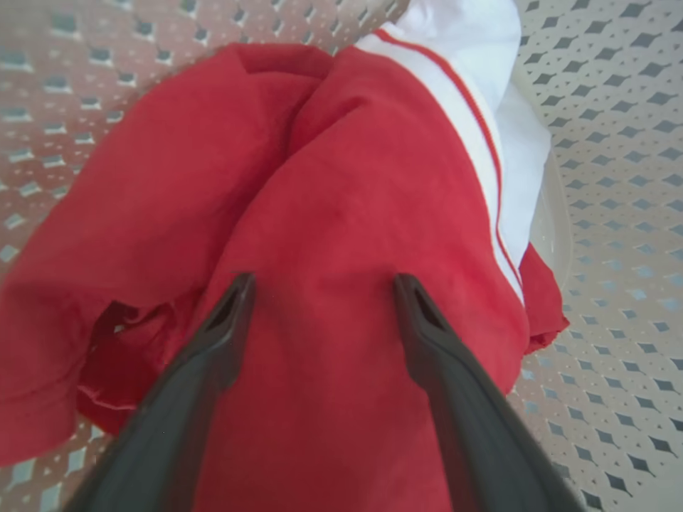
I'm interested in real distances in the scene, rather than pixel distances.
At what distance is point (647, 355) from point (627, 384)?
0.017 m

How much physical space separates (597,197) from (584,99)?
0.053m

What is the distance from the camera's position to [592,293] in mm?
192

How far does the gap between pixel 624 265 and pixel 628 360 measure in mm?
52

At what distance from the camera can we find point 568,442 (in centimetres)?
15.0

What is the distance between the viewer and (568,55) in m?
0.170

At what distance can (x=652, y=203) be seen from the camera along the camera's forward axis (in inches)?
6.73

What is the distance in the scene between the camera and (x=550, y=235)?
8.74 inches

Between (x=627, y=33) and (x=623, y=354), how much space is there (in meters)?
0.143

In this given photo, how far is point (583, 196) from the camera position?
20.1 centimetres

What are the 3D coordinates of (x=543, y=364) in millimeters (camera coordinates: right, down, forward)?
(108, 58, 184)

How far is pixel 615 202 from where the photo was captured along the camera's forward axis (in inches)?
7.35

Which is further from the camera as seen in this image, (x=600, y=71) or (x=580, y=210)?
(x=580, y=210)

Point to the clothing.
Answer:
[324,185]

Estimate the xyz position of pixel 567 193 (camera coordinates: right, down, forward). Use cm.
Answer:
(13.4, -3.7, 20.8)

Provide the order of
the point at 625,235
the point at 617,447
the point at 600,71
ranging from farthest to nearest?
the point at 625,235
the point at 600,71
the point at 617,447

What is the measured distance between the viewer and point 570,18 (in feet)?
0.519
